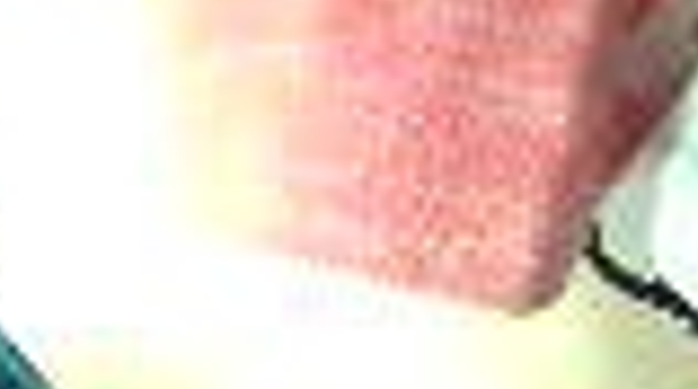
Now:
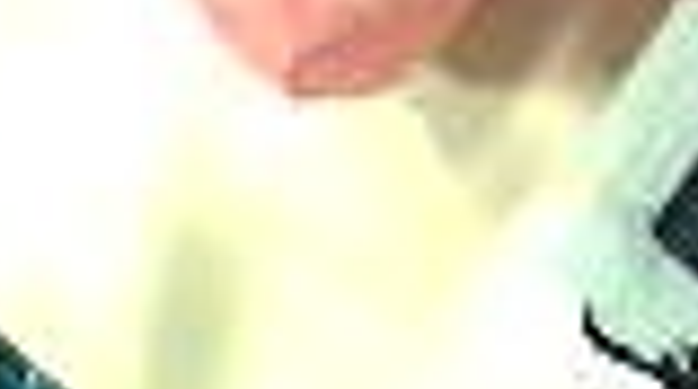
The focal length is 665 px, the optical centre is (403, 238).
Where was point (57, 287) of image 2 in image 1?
out of view
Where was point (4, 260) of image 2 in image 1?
out of view
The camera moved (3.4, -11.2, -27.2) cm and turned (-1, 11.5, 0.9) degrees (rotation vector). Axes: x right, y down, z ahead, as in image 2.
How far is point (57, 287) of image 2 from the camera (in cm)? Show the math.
Match in image 1: out of view, so can't triangulate
Depth ≈ 41.2 cm
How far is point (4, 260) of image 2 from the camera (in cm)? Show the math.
Match in image 1: out of view, so can't triangulate
Depth ≈ 42.0 cm
